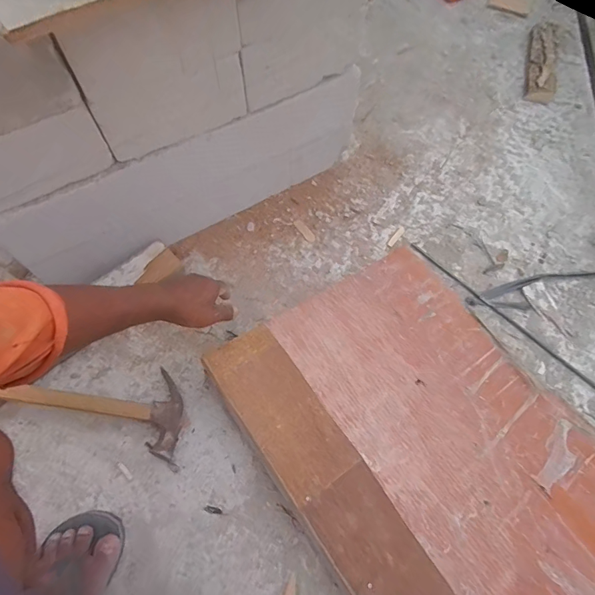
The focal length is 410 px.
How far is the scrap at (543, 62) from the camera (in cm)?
92.5
